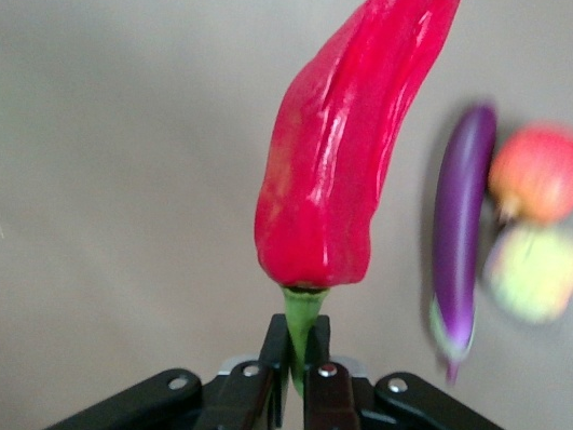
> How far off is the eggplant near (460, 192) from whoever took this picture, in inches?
Looks like 13.6 inches.
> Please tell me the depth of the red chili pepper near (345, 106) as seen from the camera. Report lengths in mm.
Close to 111 millimeters.
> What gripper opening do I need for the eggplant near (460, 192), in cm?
Roughly 3.5 centimeters.
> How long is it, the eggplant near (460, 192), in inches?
That's around 8.8 inches.
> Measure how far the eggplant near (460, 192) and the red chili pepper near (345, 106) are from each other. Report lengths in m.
Straight line: 0.259 meters.
